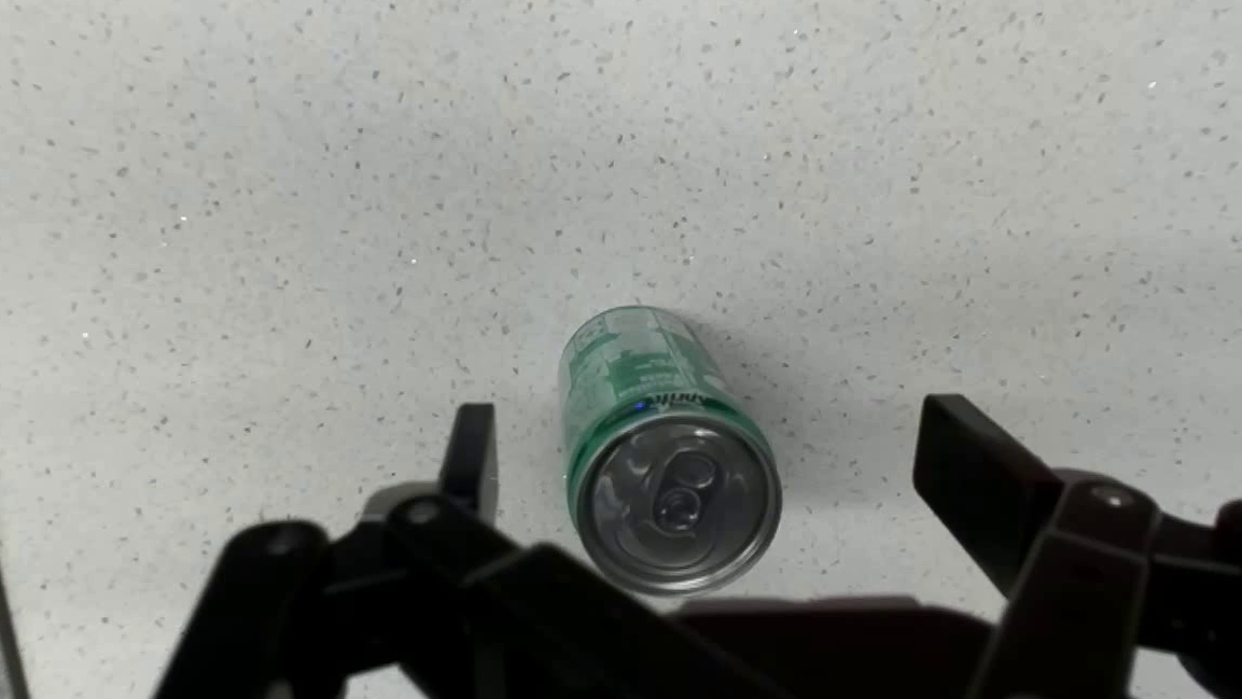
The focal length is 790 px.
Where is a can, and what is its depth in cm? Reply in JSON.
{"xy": [674, 486], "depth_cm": 20.8}
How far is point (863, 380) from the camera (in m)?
0.302
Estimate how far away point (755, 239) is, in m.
0.284
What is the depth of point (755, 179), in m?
0.278
